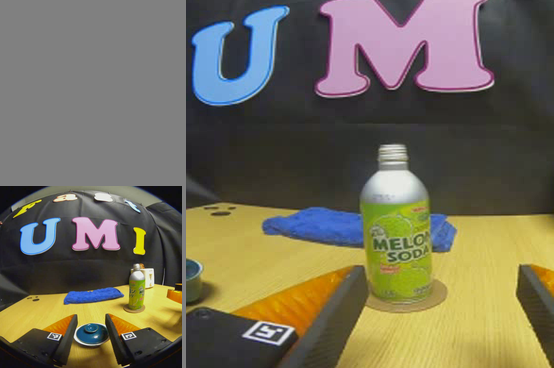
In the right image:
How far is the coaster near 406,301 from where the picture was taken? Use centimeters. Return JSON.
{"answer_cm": 25.4}
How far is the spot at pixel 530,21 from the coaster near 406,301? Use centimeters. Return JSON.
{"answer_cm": 58.4}
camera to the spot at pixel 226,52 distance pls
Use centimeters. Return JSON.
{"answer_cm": 60.1}
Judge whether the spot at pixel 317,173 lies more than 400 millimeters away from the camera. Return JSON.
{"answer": true}
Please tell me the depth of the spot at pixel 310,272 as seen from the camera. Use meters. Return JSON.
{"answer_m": 0.348}
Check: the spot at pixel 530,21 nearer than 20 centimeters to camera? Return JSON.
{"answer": false}
